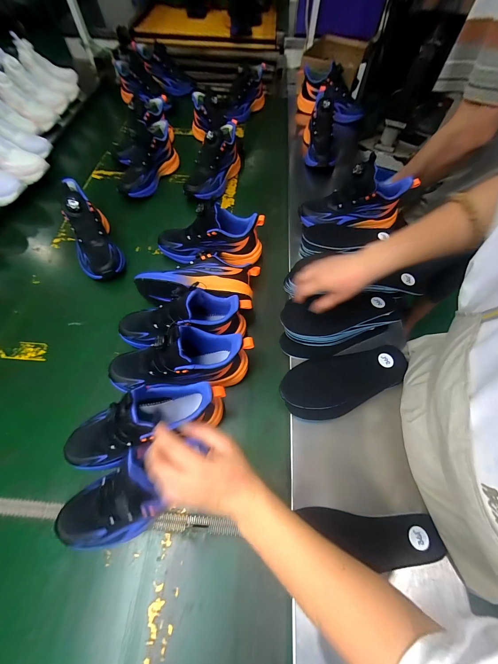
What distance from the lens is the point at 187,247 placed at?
59.3 centimetres

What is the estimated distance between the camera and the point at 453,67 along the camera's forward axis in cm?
50.0

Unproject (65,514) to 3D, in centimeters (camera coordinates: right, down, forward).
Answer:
(-25.7, 25.7, 35.5)

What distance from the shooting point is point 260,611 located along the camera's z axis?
0.336 metres

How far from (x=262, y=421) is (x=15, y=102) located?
52.12 inches

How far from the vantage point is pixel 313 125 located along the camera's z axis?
0.772 meters

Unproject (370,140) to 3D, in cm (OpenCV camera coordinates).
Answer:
(56.3, -88.8, 117.2)

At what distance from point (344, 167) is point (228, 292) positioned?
41.85 inches

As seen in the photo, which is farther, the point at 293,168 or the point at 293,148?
the point at 293,148

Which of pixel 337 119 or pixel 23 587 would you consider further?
pixel 337 119

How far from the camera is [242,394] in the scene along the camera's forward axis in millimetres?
479

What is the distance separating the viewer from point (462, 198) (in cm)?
31.5

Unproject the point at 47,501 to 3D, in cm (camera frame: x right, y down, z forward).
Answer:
(-32.5, 27.3, 40.6)

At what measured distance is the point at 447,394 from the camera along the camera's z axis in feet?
0.740

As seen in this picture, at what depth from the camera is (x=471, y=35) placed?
0.457 m

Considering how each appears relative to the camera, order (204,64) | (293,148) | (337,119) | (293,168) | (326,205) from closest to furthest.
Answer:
1. (326,205)
2. (293,168)
3. (337,119)
4. (293,148)
5. (204,64)

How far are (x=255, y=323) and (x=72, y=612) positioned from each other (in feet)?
1.704

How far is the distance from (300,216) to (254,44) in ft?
4.545

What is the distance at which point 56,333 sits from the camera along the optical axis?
0.544 meters

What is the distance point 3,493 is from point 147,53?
1.711 meters

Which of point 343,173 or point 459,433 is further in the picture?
point 343,173

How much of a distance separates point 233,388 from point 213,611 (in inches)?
11.99

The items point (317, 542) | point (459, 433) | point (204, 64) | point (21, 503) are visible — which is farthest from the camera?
point (204, 64)
